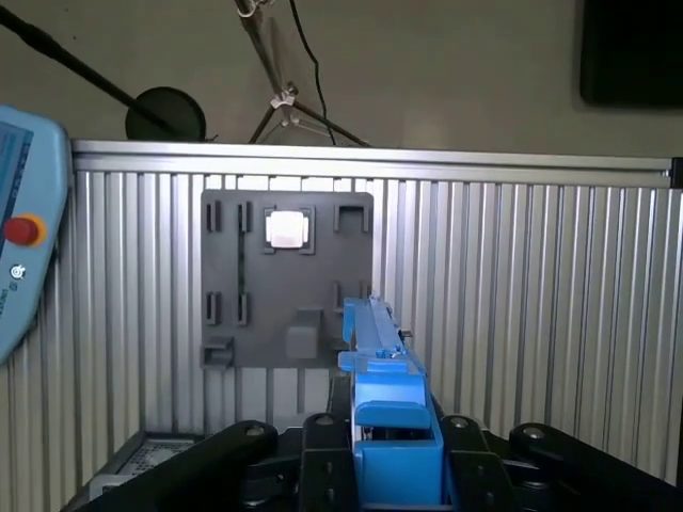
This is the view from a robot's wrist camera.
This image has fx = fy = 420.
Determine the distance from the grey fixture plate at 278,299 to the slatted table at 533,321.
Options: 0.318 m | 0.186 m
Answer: 0.318 m
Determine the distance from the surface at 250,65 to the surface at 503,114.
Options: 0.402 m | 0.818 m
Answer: 0.818 m
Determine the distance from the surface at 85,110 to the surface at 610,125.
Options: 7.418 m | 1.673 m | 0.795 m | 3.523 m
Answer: 1.673 m
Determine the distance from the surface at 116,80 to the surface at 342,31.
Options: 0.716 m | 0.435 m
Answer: 0.716 m
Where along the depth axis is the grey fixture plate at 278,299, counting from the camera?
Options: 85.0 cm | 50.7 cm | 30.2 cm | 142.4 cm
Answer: 50.7 cm
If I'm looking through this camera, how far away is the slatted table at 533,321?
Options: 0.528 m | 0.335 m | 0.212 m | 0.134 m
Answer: 0.528 m
